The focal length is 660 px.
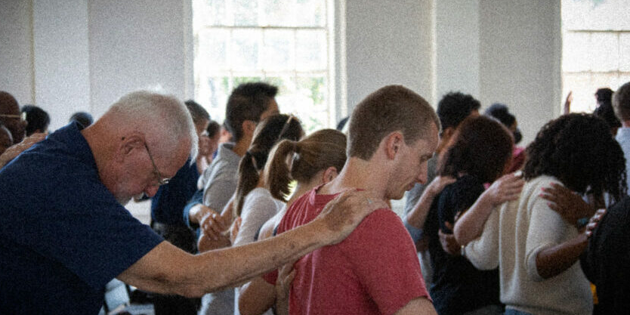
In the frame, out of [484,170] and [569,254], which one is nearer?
[569,254]

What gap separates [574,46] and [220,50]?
4.50 meters

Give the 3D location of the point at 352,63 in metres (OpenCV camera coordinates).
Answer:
(0.44, -1.09, 7.64)

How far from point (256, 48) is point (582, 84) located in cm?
419

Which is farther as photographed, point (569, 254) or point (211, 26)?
point (211, 26)

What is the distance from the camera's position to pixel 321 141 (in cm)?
233

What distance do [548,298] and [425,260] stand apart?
0.95m

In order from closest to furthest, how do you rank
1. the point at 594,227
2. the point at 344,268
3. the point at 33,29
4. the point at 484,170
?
the point at 344,268
the point at 594,227
the point at 484,170
the point at 33,29

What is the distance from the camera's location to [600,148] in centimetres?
264

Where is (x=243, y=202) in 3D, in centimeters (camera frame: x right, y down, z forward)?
(-31, 19, 283)

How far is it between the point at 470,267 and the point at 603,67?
6497mm

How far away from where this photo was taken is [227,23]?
7.94 metres

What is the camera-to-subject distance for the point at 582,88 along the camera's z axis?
8.42 metres

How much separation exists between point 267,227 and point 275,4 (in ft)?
20.2

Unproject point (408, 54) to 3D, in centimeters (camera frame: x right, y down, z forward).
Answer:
(110, -121, 770)

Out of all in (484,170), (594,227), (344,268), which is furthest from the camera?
(484,170)

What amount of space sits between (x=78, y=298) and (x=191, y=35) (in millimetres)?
6253

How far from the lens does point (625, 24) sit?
849 centimetres

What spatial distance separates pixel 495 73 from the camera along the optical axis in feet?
25.5

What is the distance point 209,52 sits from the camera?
7927 mm

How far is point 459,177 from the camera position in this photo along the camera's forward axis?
10.3ft

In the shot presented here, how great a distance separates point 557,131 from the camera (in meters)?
2.67

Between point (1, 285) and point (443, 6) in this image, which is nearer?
point (1, 285)
